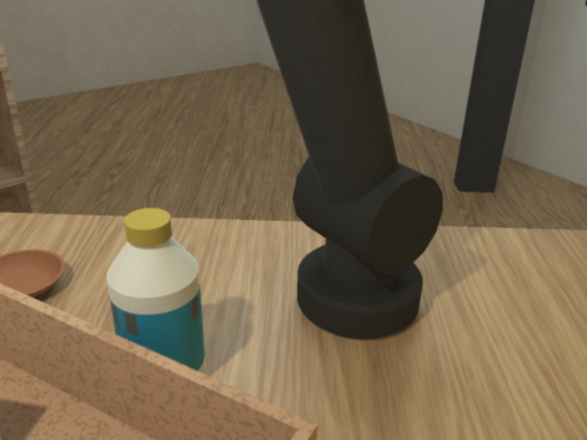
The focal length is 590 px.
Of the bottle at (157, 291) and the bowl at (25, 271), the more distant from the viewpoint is the bowl.
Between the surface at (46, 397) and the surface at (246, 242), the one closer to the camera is the surface at (46, 397).
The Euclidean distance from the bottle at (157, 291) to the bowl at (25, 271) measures 0.247 meters.
